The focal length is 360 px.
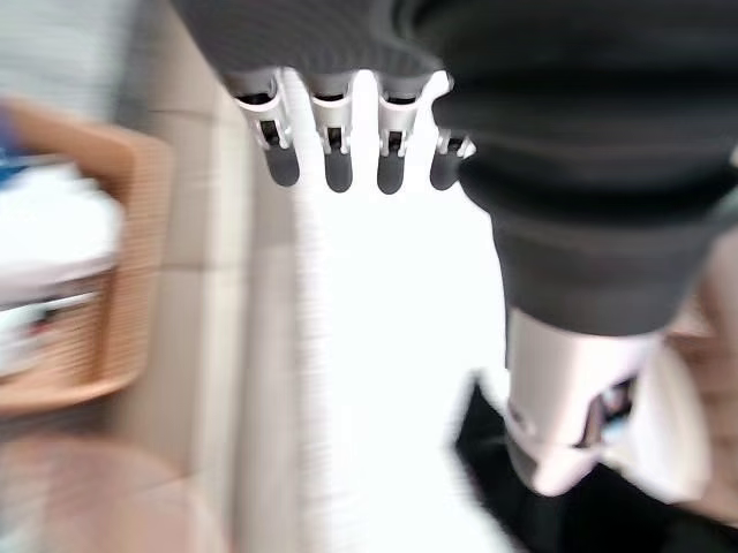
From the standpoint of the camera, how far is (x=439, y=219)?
1.559 feet

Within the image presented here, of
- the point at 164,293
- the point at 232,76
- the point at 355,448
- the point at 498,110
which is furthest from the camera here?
the point at 164,293

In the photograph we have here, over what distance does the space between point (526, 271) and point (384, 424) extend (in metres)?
0.281

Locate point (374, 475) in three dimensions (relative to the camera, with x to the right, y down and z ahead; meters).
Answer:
(-0.004, 0.160, 0.322)

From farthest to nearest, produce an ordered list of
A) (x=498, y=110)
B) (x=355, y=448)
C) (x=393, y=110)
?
(x=355, y=448) > (x=393, y=110) > (x=498, y=110)

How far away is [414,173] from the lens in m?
0.466

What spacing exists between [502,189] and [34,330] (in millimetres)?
474

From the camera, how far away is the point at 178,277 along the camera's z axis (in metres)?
0.415

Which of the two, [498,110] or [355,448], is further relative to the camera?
[355,448]

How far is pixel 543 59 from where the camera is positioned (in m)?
0.056

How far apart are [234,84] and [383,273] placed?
284 mm

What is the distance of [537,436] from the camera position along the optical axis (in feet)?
0.414

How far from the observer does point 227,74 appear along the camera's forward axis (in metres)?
0.104

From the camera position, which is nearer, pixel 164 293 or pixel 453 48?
pixel 453 48

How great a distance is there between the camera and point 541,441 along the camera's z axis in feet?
0.413

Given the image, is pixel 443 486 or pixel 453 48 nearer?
pixel 453 48

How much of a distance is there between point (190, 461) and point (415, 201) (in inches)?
15.09

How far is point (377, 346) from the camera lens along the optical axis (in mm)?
364

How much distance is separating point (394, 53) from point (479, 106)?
0.034m

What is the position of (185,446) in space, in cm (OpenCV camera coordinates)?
(-19.9, 15.4, 36.9)

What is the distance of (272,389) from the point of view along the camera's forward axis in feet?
1.180

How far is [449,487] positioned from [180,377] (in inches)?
11.96

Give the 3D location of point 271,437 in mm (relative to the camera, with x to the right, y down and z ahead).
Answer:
(-103, 136, 345)
